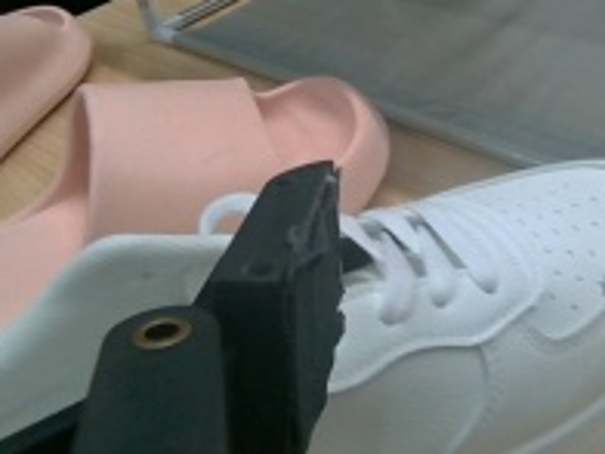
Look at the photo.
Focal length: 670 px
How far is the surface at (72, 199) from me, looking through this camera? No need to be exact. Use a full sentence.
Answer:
The distance between the lens and the surface at (72, 199) is 33cm.
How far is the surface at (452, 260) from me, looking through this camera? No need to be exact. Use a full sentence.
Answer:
The distance between the lens and the surface at (452, 260) is 18cm.
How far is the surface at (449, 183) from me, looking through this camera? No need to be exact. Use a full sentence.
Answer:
The distance between the lens and the surface at (449, 183) is 32cm.
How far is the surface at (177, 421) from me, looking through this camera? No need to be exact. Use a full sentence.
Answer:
The distance between the lens and the surface at (177, 421) is 6cm.
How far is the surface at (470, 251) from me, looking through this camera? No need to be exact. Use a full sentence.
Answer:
The distance between the lens and the surface at (470, 251) is 18cm.
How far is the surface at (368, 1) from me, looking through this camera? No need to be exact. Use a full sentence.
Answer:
The distance between the lens and the surface at (368, 1) is 49cm.
